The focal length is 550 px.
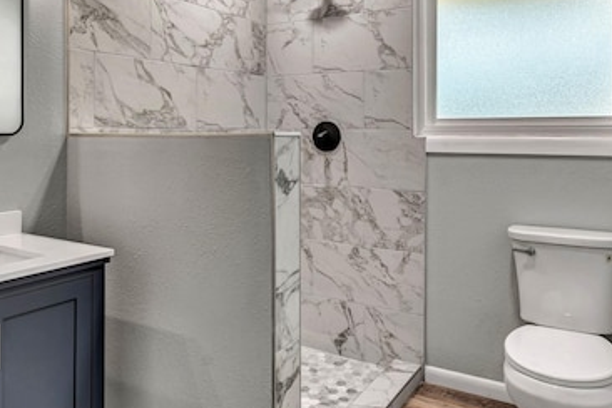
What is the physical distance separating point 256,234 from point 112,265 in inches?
27.1

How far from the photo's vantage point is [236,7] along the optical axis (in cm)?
302

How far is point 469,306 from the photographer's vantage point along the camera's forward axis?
2.80 metres

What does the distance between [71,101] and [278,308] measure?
48.4 inches

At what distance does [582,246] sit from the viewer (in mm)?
2360

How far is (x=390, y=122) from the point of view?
9.52ft

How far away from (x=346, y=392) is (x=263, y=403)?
1.07 metres

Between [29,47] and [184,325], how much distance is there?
119cm

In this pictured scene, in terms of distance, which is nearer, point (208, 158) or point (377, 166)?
point (208, 158)

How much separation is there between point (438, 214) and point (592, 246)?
2.35ft

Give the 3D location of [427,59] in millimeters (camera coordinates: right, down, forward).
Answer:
(621, -745, 2792)

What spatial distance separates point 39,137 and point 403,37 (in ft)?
5.93

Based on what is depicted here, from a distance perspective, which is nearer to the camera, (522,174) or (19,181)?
(19,181)

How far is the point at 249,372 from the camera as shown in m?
1.77

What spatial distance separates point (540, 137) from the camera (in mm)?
2554

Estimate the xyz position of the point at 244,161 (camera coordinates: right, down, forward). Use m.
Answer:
(-0.19, -0.13, 1.68)

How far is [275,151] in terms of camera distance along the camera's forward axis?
1616 mm

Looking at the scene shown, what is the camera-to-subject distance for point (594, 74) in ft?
8.13

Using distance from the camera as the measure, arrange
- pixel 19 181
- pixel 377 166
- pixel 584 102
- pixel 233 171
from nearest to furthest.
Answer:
pixel 233 171 < pixel 19 181 < pixel 584 102 < pixel 377 166

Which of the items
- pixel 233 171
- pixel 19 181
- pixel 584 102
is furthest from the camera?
pixel 584 102

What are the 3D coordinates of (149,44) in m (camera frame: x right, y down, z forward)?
(-0.73, -0.74, 2.50)

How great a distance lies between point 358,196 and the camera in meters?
3.04

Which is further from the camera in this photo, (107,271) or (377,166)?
(377,166)
